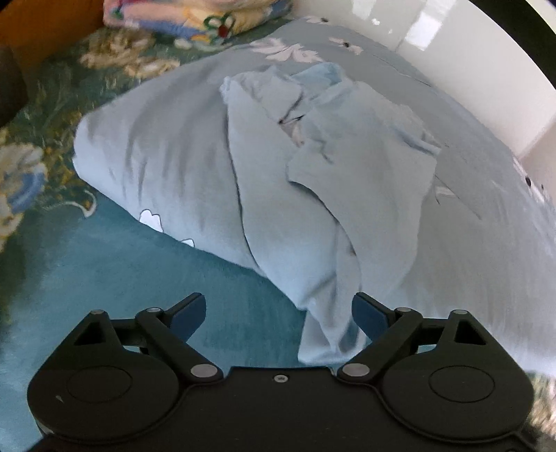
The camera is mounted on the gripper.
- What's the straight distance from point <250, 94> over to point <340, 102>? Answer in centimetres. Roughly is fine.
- 14 cm
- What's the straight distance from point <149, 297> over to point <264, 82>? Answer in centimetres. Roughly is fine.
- 31 cm
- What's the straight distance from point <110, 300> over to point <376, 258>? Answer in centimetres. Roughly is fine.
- 25 cm
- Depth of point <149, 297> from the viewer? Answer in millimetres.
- 205 mm
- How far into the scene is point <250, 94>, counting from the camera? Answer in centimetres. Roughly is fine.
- 30 cm
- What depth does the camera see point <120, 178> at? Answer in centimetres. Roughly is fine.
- 19 cm
